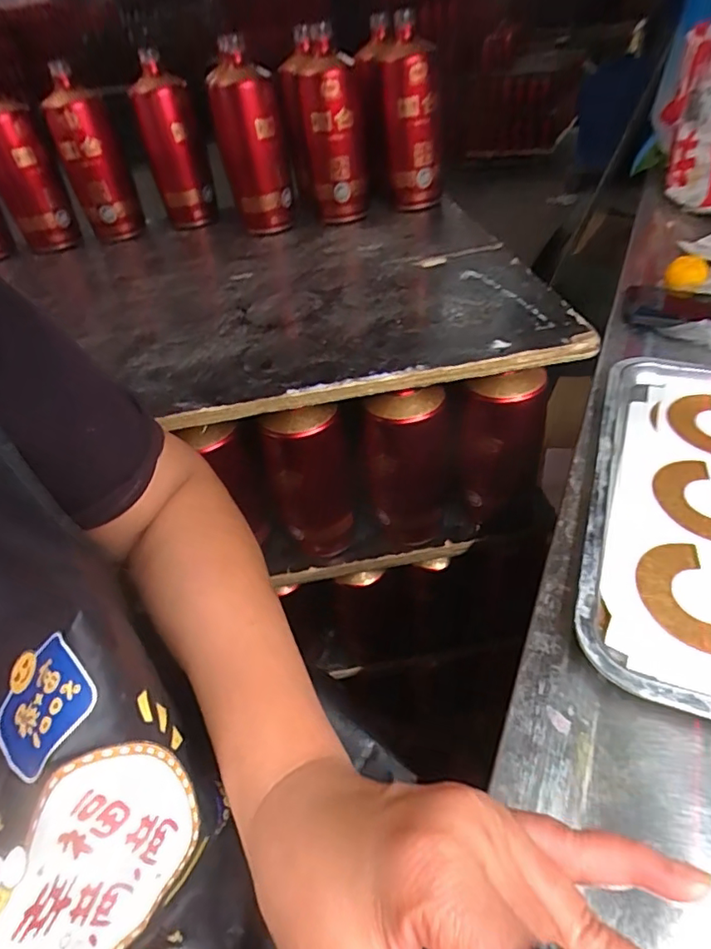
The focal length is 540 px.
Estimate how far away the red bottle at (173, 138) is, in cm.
78.5
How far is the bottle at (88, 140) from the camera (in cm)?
76.7
